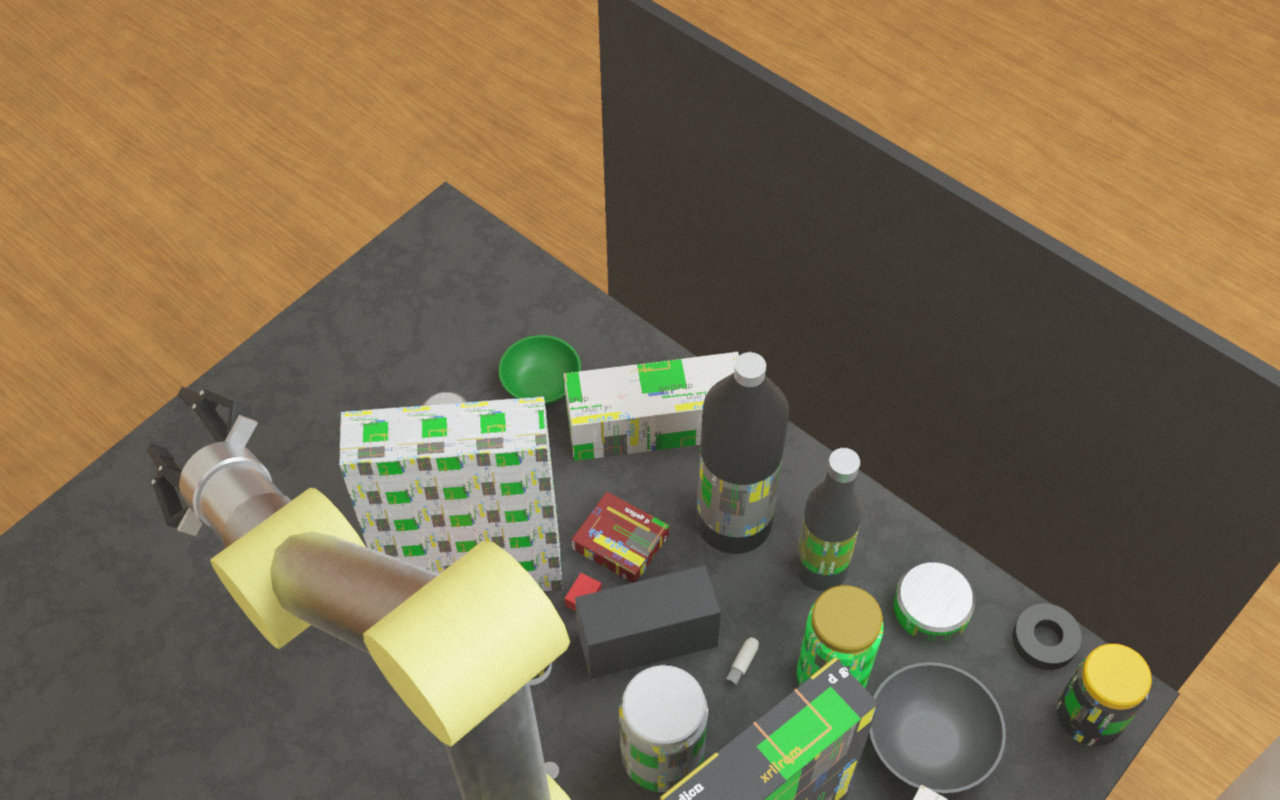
The z-distance from the camera to pixel (1094,716) is 4.8 ft.
The distance between the lens and the jar near (841,633) is 4.7 ft.
The range from the camera to pixel (373,677) is 5.2 ft.
A straight line from the plug near (742,661) to the box near (620,537) would be 0.6 ft long.
The estimated depth of the box near (620,537) from the camera is 5.4 ft.
The range from the camera to the plug near (742,661) is 5.1 ft.
